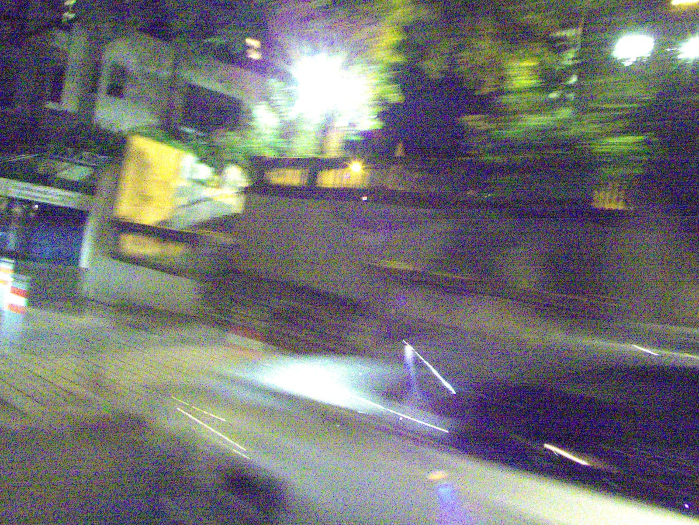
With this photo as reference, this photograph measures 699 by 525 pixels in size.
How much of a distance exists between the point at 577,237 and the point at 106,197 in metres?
11.0

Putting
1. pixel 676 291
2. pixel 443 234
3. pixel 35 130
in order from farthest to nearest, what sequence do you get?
pixel 35 130 > pixel 443 234 > pixel 676 291

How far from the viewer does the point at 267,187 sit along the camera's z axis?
12.8 meters

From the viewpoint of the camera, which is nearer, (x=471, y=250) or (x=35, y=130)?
(x=471, y=250)

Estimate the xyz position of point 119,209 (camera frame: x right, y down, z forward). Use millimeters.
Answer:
(-5617, -1246, 10981)

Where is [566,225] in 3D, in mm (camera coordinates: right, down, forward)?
(4151, -675, 8026)

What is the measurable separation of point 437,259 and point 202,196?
9345mm

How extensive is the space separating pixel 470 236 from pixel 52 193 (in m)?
15.7

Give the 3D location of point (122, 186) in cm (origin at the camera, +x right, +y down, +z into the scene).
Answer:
(-556, -178, 1100)

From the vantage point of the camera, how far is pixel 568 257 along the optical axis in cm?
799

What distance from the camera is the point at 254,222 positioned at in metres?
12.9

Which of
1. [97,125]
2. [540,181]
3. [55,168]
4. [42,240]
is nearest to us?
[540,181]

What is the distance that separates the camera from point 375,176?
10.5 m

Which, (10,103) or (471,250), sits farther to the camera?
(10,103)

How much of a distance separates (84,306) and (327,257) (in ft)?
17.9

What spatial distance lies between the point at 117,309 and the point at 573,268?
30.5 feet

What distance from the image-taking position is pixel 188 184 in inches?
567

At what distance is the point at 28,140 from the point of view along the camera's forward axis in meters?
21.8

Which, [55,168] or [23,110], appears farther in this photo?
[23,110]

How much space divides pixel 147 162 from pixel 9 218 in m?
13.0

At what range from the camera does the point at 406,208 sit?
32.0 ft

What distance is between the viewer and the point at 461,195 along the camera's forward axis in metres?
9.28

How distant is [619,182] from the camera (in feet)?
14.4
